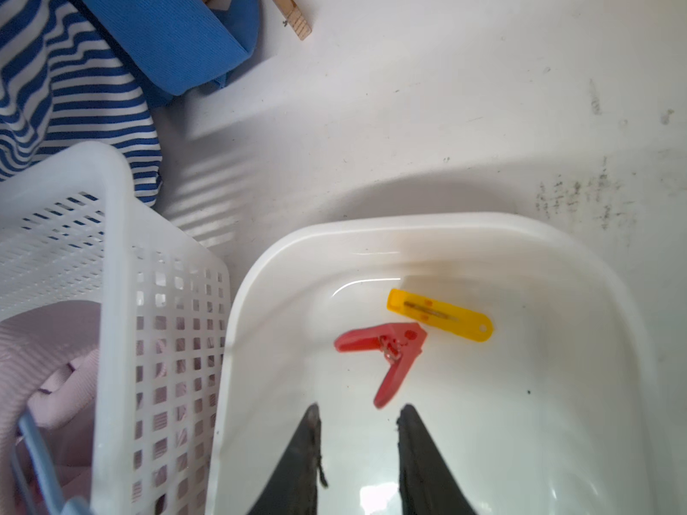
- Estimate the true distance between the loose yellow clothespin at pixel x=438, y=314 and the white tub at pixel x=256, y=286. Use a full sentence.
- Measured point to point, the loose yellow clothespin at pixel x=438, y=314 and the white tub at pixel x=256, y=286 are 9.8 cm apart.
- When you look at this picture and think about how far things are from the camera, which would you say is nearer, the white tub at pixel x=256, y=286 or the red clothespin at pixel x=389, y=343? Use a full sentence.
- Comparing the white tub at pixel x=256, y=286 with the red clothespin at pixel x=389, y=343, the nearer to the camera is the white tub.
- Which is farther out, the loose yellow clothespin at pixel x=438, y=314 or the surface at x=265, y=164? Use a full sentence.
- Between the loose yellow clothespin at pixel x=438, y=314 and the surface at x=265, y=164, the one lying at greater depth is the surface at x=265, y=164.
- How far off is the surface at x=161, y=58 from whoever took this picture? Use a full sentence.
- The surface at x=161, y=58 appears at a camera distance of 20.8 cm.
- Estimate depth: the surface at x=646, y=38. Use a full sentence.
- The distance from the camera to the surface at x=646, y=38 is 15.1 cm.
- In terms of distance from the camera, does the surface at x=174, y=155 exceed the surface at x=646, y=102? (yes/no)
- Yes
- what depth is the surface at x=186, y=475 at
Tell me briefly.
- The surface at x=186, y=475 sits 14.2 cm from the camera.
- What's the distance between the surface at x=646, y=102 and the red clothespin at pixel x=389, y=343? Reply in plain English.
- Straight-line distance, the surface at x=646, y=102 to the red clothespin at pixel x=389, y=343: 18.6 cm.
